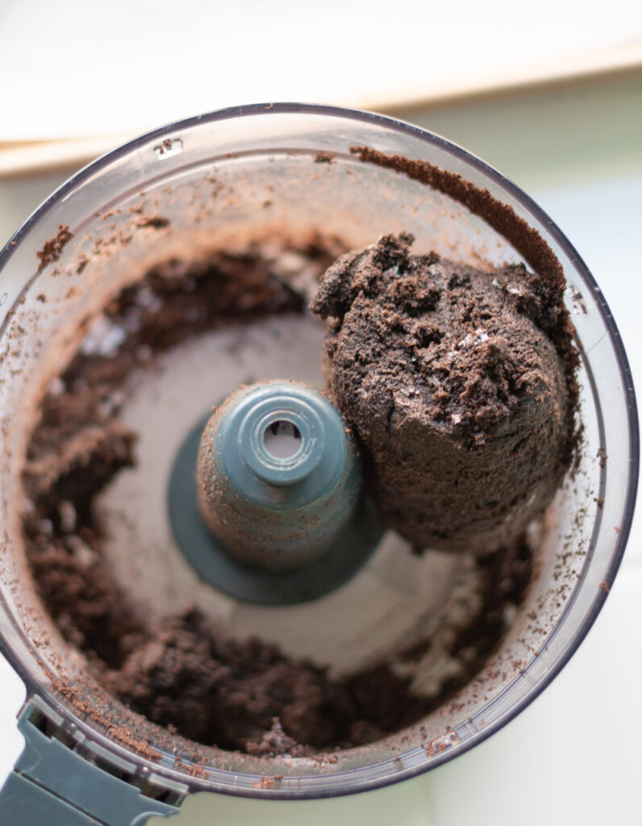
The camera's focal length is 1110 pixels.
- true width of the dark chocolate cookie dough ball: 2.7 inches
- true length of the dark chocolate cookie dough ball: 3.8 inches
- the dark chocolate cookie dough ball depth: 12.4 inches
